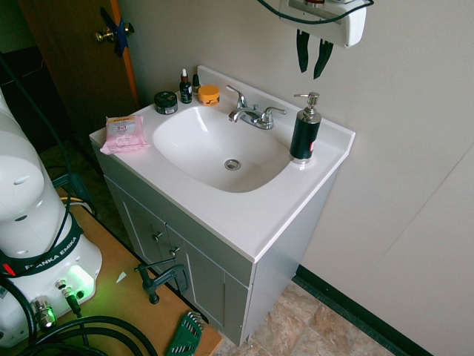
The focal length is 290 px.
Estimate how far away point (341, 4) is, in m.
0.506
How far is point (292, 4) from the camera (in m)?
0.605
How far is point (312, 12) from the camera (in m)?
0.572
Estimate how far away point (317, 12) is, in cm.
56.4
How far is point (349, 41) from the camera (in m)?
0.537
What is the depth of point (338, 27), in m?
0.542
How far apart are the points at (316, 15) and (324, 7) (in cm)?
2.2
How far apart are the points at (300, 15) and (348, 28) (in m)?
0.124
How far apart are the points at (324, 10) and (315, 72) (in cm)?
12.9
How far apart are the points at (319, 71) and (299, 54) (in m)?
0.065
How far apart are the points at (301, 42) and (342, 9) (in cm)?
13.7
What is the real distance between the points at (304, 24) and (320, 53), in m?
0.068
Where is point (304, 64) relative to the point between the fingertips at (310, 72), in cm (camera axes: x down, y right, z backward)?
-2.0, -1.2, -0.7
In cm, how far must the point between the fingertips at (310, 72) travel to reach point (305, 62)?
2.7
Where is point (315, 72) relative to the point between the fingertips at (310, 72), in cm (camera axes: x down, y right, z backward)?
1.0, 0.4, 2.9
